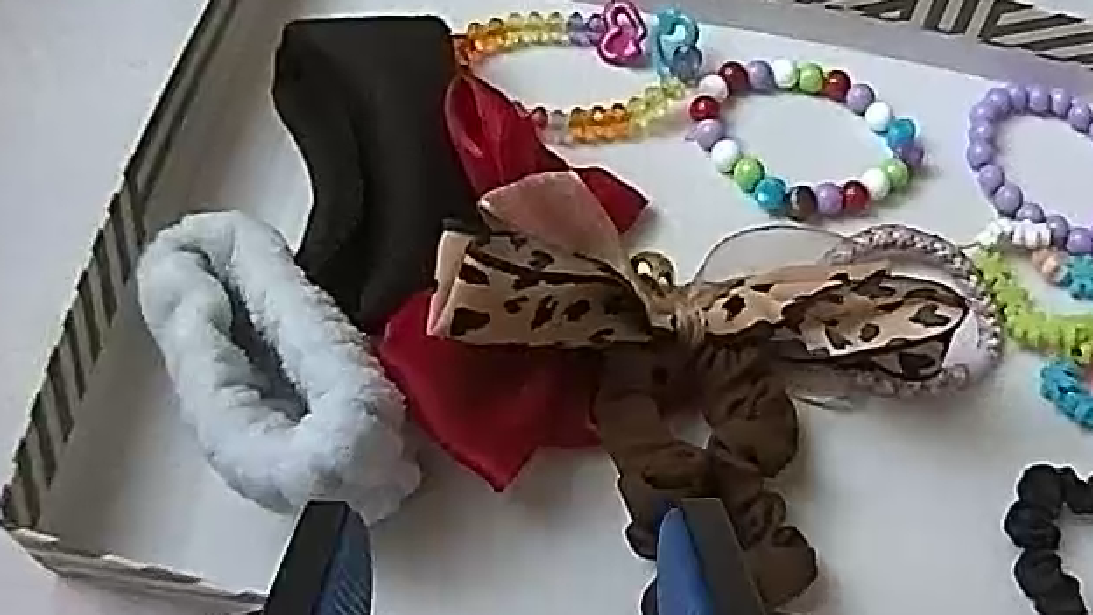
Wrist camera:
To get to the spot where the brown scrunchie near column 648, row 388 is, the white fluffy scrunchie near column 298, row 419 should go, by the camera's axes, 3.1 in right, 0.2 in up and 1.0 in forward.
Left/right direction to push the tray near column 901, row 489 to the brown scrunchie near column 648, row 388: left.
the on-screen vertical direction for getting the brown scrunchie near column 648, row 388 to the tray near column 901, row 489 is down
